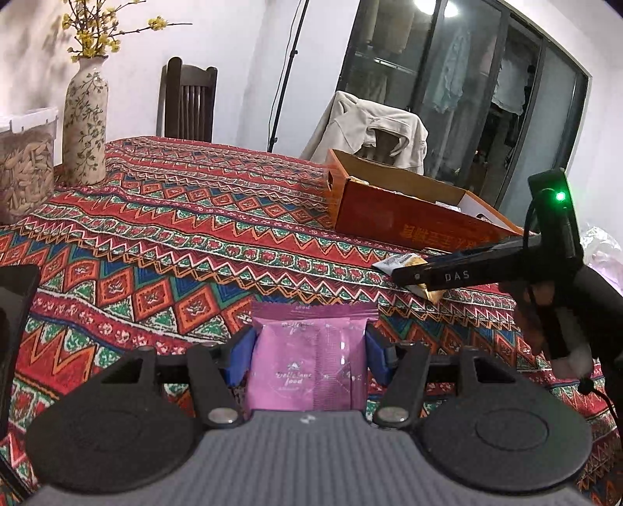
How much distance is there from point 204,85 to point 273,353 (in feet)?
3.67

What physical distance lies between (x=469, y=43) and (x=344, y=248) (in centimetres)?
265.9

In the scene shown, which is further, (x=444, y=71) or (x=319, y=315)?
(x=444, y=71)

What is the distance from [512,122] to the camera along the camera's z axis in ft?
8.12

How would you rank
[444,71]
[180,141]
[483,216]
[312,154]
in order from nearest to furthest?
[483,216] → [180,141] → [312,154] → [444,71]

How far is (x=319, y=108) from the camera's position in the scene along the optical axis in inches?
68.74

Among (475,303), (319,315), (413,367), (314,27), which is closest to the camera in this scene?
(413,367)

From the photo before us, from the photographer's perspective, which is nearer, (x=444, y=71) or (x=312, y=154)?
(x=312, y=154)

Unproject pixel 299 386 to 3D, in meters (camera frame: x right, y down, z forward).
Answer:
(-0.004, 0.052, 0.112)

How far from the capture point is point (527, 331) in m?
0.19

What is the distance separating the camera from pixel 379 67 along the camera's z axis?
1.77 metres

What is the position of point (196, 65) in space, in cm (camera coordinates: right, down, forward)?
(-40.8, -69.6, 81.6)

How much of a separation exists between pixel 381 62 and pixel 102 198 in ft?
7.08

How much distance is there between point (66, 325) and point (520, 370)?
0.38m

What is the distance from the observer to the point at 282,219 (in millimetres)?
361

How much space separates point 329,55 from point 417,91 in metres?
0.70

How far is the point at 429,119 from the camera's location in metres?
2.24

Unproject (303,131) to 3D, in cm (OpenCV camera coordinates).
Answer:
(-4.3, -84.6, 179.3)

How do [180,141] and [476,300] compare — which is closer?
[476,300]

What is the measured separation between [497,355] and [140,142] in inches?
29.82

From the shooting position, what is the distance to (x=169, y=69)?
614mm

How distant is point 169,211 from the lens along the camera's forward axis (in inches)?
12.19

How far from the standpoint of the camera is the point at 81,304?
0.529ft
